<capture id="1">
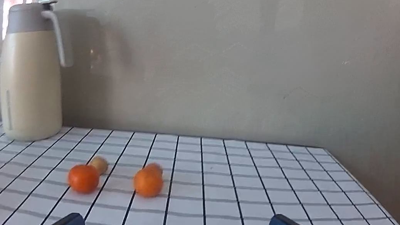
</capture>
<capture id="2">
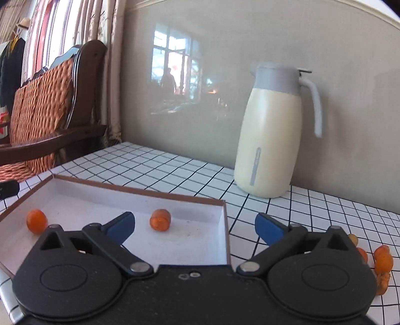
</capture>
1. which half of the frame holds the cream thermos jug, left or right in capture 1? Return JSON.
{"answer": "left"}
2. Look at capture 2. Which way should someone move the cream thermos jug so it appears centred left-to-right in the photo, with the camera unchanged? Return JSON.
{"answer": "left"}
